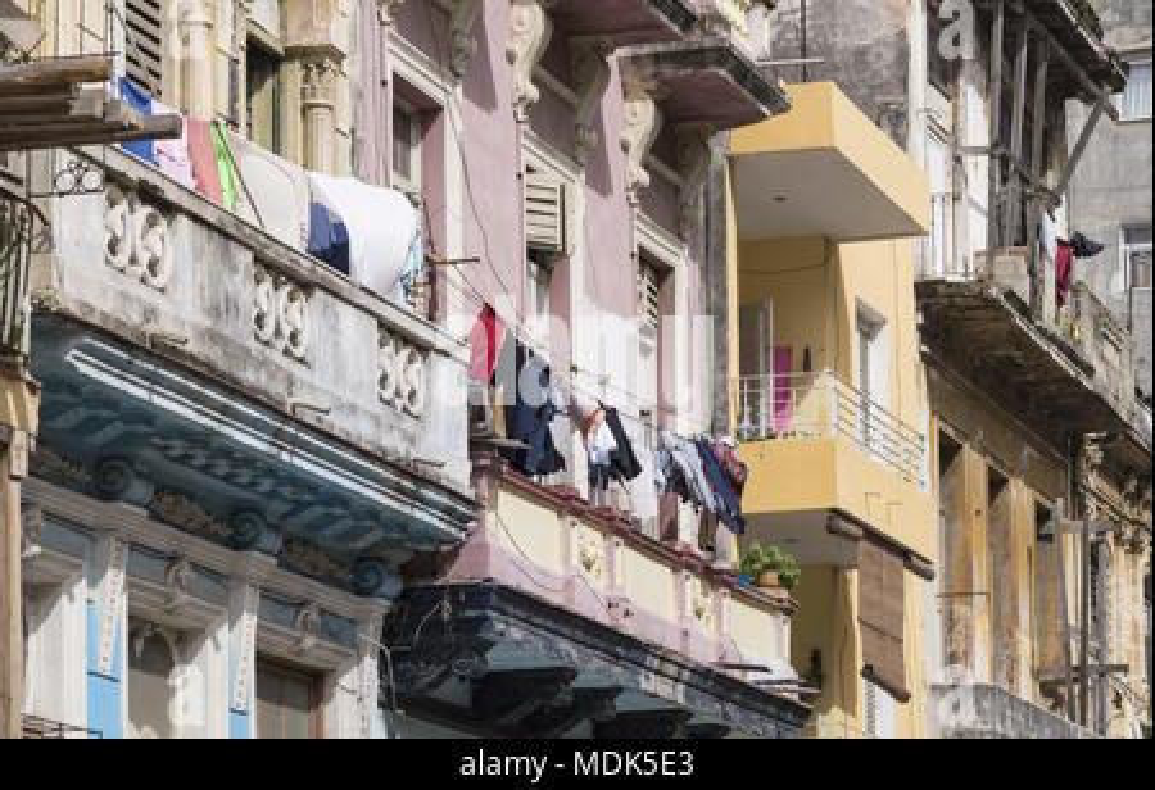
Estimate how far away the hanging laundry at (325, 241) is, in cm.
2432.8
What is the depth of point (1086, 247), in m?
44.984
